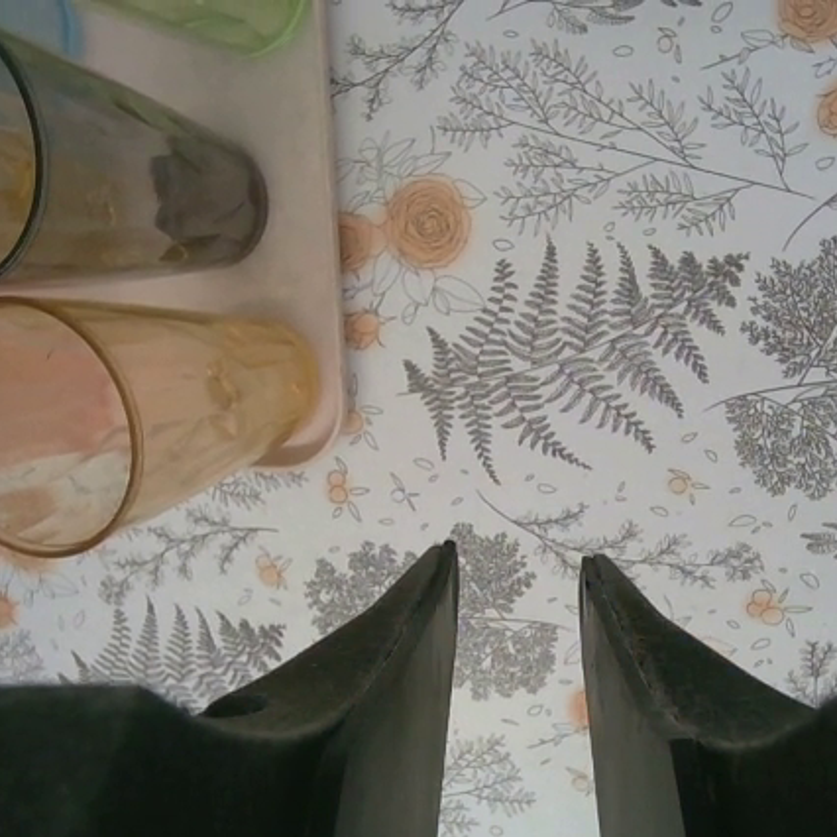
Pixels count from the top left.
(1) In this wrist-cam shot, is the green tumbler on the left or the right side of the fingers?
Solution: left
(2) Determine if the end effector, advanced 0.49m along its pointing direction, would still be short of the green tumbler. (yes/no)
Solution: no
